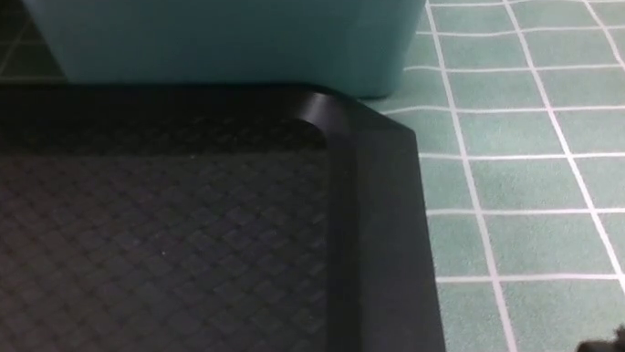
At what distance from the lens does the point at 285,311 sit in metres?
0.307

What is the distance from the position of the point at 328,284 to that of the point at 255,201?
6.1 cm

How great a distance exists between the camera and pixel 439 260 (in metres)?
0.333

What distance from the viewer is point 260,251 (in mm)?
335

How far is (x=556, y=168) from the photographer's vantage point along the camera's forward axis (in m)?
0.379

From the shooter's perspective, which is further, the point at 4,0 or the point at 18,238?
the point at 4,0

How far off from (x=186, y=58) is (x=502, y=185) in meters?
0.164

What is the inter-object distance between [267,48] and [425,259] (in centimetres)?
15.9

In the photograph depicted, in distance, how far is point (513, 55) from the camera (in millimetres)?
463

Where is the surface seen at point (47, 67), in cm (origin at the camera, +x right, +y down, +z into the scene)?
(-14.5, -6.0, 46.3)

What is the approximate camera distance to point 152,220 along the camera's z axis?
35.1 cm

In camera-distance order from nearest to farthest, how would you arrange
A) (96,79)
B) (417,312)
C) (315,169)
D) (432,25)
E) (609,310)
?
(417,312)
(609,310)
(315,169)
(96,79)
(432,25)

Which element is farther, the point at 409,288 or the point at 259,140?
the point at 259,140

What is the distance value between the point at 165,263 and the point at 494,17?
274mm

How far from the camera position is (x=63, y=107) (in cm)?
40.9

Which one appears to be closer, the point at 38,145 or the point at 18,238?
the point at 18,238

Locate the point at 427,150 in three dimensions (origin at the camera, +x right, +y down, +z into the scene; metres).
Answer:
(0.055, -0.012, 0.392)

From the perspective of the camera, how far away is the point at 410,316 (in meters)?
0.264

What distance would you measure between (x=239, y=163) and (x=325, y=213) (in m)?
0.054

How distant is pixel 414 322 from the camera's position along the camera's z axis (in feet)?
0.860

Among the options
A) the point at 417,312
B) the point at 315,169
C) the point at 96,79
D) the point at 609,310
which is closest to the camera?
the point at 417,312

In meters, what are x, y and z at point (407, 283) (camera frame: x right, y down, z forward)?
(0.032, 0.036, 0.277)

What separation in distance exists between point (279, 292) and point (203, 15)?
140 mm
